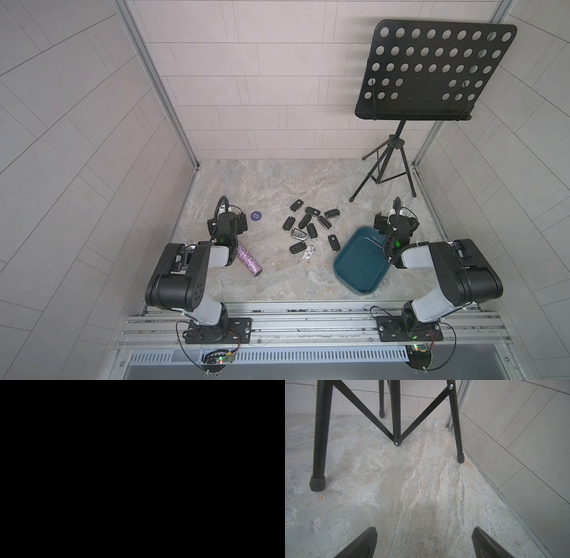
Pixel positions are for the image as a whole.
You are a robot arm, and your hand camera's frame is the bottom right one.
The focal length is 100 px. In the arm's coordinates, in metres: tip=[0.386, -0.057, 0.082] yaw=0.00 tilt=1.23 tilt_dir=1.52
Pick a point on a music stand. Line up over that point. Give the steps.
Music stand: pixel (317, 480)
Where the gripper would land: (417, 546)
Gap right in the picture ≈ -0.165 m
Gap up in the picture ≈ 0.073 m
Picture right, in the arm's axes = (cos(yaw), sin(yaw)) = (cos(0.00), sin(0.00)) = (1.000, 0.000)
Picture up, in the arm's axes = (-sin(yaw), cos(yaw)) = (0.000, 1.000)
Move = gap right · picture right + gap up · picture up = -0.165 · (1.000, 0.000) + 0.073 · (0.000, 1.000) = (-0.165, 0.073) m
New position = tip + move = (0.386, -0.057) + (-0.165, 0.073) = (0.221, 0.016) m
Length of the move = √((-0.165)² + 0.073²) = 0.180 m
Lined up to begin with (within 0.02 m)? 0.180 ≥ 0.02, so no
